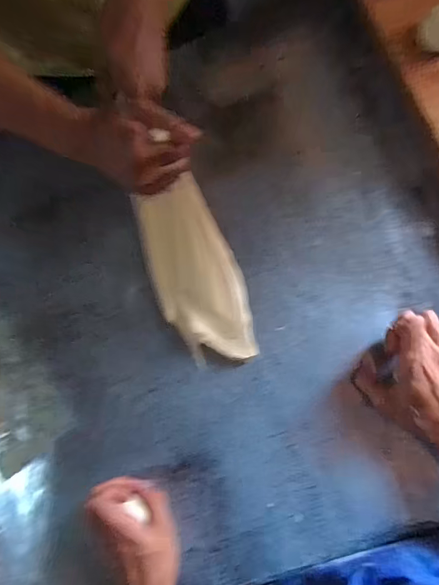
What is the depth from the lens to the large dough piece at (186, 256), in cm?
46.9
